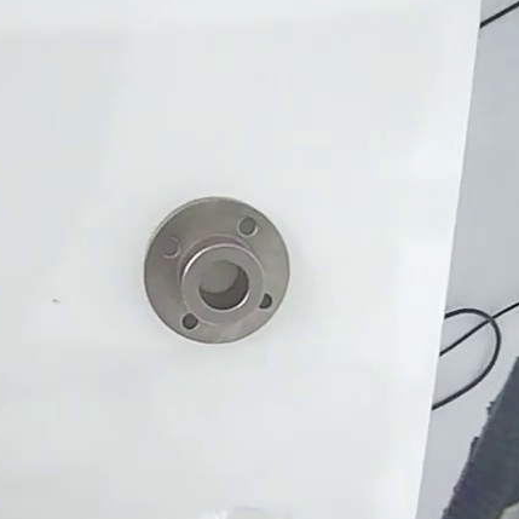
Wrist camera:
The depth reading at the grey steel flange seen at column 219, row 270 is 0.214 m.
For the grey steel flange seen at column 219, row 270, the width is 0.054 m.
